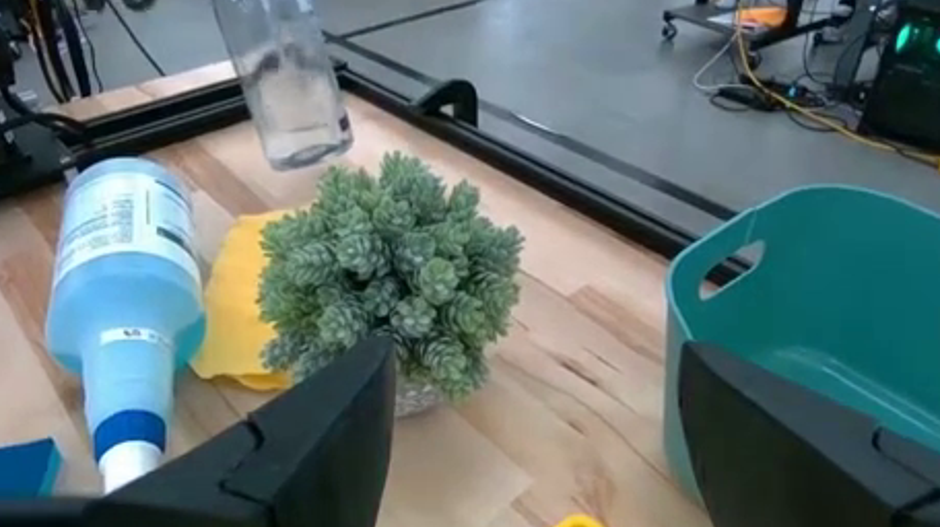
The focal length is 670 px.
Query: If a marble started at the teal bin @ (899, 311) and rolled straight toward the right edge of the photo, would it cross the photo's centre line?
Result: No.
Query: If the photo were mistakenly rotated 180 degrees and then flipped left-to-right, which side of centre would the teal bin @ (899, 311) be on, left or right?
Result: Right.
